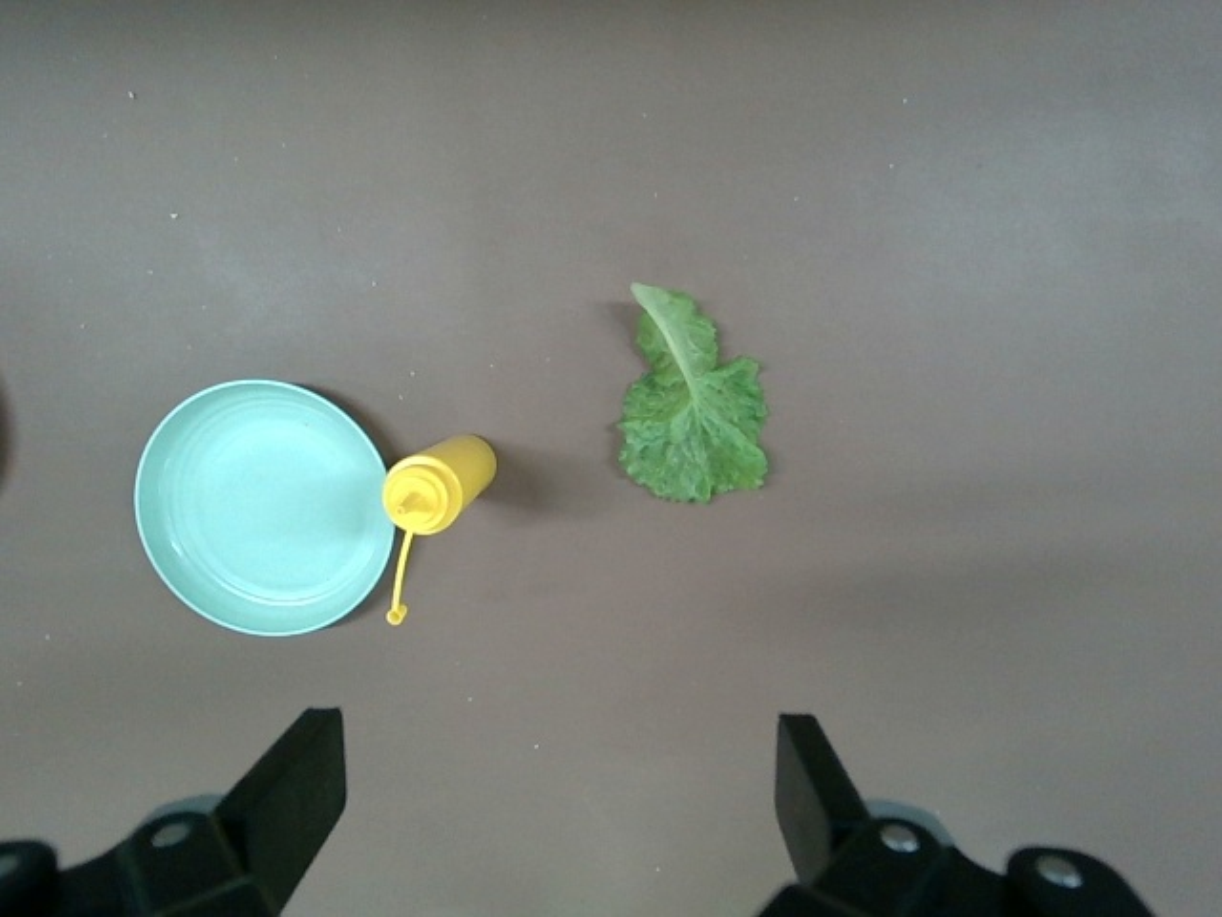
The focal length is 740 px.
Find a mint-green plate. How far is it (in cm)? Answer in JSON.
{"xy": [264, 505], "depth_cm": 57.4}
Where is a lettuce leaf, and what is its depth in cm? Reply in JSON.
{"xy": [692, 405], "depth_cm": 54.3}
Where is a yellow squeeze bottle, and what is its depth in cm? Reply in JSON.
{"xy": [438, 482], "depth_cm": 42.3}
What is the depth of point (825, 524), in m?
0.578
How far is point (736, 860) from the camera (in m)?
0.622
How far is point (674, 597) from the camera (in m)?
0.588
